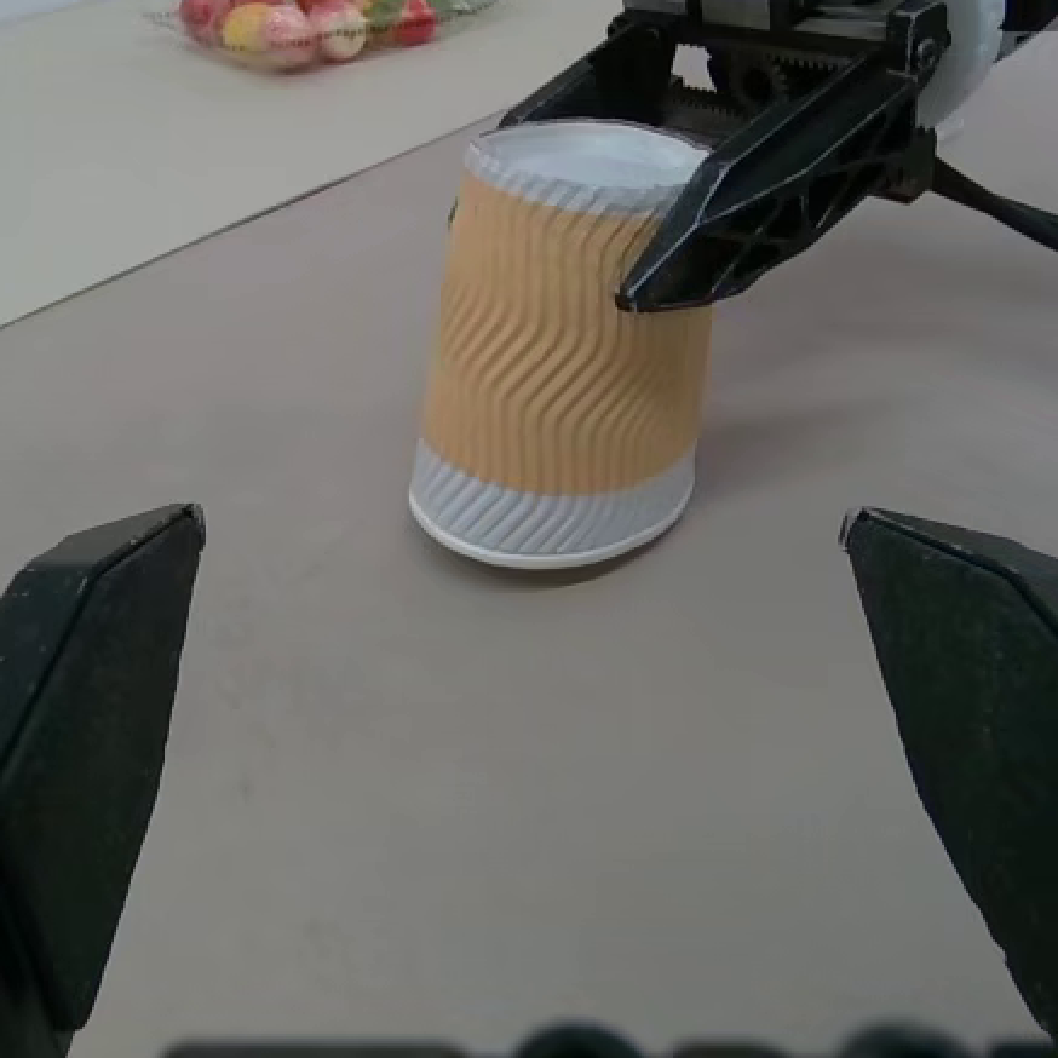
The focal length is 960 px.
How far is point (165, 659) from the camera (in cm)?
8.9
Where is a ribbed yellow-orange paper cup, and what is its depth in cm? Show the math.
Location: (567, 398)
Edge pixels: (538, 568), (610, 124)
Span in the image = sqrt((610 - 538)^2 + (568 - 124)^2) = 450 px
Physical span ≈ 10.1 cm
Depth = focal length * physical span / span in the image = 960 * 10.1 / 450 = 21.5 cm
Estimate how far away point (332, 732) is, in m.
0.20
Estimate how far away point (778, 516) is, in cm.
23.9
